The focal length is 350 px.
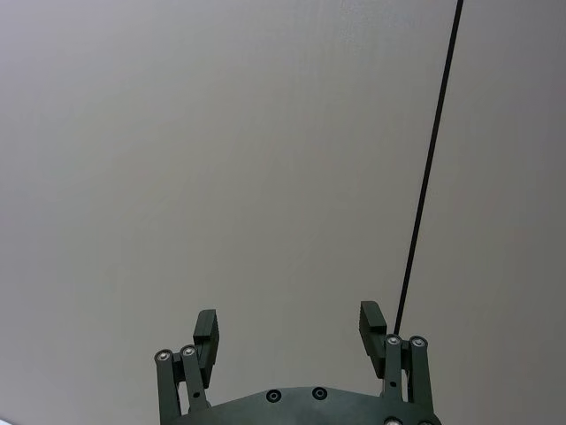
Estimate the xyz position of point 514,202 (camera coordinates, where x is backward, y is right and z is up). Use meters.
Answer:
(-0.257, 0.174, 0.008)

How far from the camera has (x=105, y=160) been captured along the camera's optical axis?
0.375 m

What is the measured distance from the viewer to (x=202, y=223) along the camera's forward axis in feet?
1.122

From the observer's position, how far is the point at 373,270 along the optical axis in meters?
0.294

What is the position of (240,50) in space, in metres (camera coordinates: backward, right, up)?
(-0.319, -0.037, 0.150)

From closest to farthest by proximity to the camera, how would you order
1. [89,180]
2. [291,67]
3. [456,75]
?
[456,75] < [291,67] < [89,180]

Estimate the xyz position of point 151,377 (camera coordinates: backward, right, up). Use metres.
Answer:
(-0.377, -0.140, -0.179)

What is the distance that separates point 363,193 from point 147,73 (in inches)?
9.76

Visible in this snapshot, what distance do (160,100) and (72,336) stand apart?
0.292 m

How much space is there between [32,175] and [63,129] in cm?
7.2

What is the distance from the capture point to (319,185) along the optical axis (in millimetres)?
303

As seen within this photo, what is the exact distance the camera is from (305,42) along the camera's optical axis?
0.299 meters

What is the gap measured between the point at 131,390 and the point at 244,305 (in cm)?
18.0

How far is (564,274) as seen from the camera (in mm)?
250

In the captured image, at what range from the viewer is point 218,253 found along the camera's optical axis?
339mm

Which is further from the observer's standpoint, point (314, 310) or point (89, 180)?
point (89, 180)

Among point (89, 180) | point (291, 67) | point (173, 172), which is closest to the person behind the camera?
point (291, 67)

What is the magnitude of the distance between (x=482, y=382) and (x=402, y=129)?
210 millimetres

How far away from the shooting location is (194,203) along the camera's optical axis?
13.53 inches

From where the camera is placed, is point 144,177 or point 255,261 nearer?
point 255,261

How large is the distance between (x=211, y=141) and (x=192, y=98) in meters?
0.047

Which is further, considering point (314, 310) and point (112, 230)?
point (112, 230)

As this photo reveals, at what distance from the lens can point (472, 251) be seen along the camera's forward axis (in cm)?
26.8
